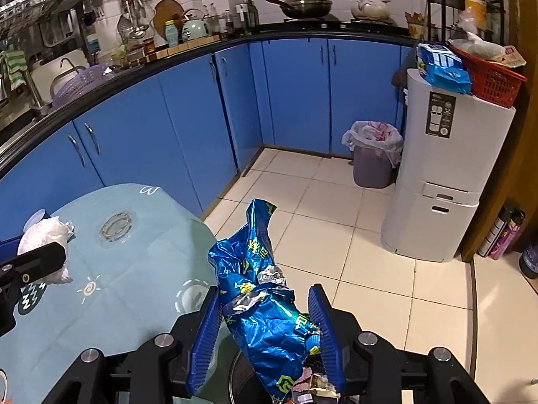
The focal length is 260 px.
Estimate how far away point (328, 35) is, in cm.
99.9
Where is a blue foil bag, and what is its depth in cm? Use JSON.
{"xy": [264, 322], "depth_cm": 10.0}
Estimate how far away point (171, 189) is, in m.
1.00
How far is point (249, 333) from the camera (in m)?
0.10
